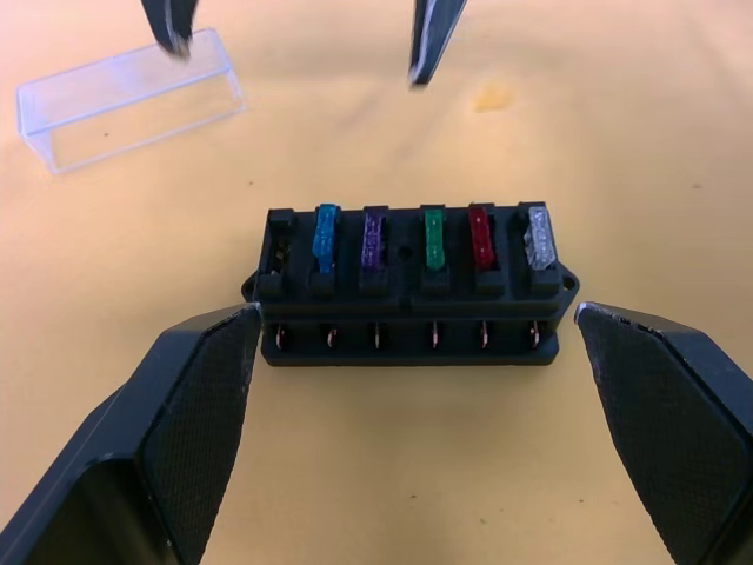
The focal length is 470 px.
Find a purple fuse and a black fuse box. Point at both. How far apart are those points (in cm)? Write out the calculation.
Purple fuse: pixel (372, 253), depth ≈ 12.9 cm
Black fuse box: pixel (374, 285), depth ≈ 12.6 cm
Gap across the image ≈ 0.9 cm
Depth gap = 12.9 - 12.6 = 0.3 cm
Total distance = sqrt(gap across the image^2 + depth gap^2) = sqrt(0.9^2 + 0.3^2) = 0.9 cm
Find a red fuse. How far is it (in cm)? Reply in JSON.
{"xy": [477, 214], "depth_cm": 13.2}
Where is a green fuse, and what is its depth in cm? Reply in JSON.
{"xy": [432, 217], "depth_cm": 13.2}
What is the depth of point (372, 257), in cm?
12.9
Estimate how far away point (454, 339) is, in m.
0.140
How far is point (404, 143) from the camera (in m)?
0.193
